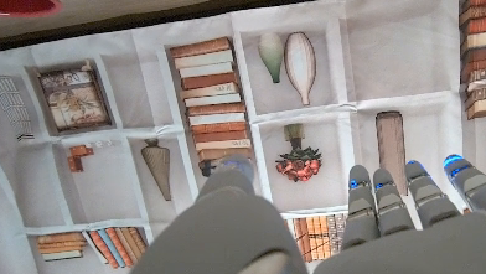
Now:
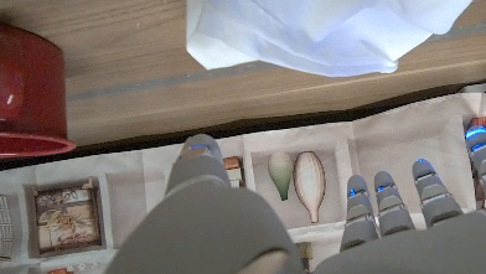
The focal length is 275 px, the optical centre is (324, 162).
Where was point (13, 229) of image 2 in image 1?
[27, 110]
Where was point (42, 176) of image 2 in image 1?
[40, 57]
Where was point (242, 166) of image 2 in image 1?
[232, 48]
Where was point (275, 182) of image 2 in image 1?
[266, 65]
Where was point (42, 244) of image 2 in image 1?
[58, 123]
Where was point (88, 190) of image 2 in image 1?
[88, 72]
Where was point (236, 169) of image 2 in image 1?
[226, 50]
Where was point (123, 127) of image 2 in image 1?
[107, 1]
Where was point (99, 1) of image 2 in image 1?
out of view
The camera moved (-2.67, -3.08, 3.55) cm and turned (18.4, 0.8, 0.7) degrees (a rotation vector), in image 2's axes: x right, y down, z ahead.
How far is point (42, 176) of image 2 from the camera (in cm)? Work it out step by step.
In image 1: (40, 57)
Lens distortion: small, but non-square pixels can throw off triangulation
Estimated depth ≈ 56.7 cm
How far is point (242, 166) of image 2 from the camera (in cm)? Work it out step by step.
In image 1: (232, 48)
Lens distortion: small, but non-square pixels can throw off triangulation
Estimated depth ≈ 51.8 cm
